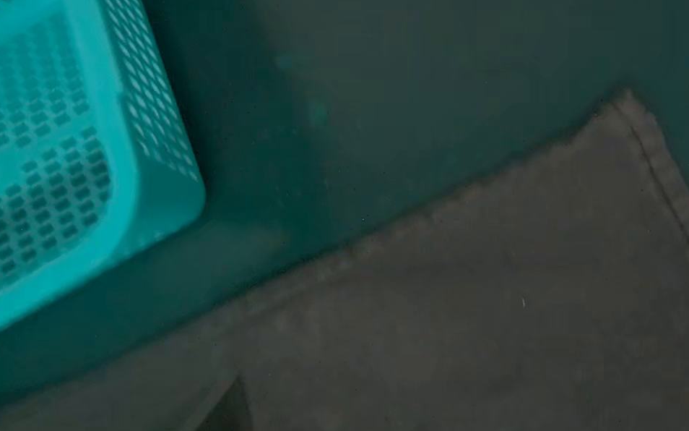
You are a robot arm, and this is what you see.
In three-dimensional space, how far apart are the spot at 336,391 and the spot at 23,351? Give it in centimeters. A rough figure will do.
21 cm
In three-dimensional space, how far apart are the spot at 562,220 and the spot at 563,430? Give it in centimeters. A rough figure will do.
10 cm
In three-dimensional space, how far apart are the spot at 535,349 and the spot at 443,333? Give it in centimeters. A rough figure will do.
5 cm
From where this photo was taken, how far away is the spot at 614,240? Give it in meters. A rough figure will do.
0.25 m
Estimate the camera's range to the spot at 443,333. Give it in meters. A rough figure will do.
0.29 m
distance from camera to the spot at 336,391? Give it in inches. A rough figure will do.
12 in
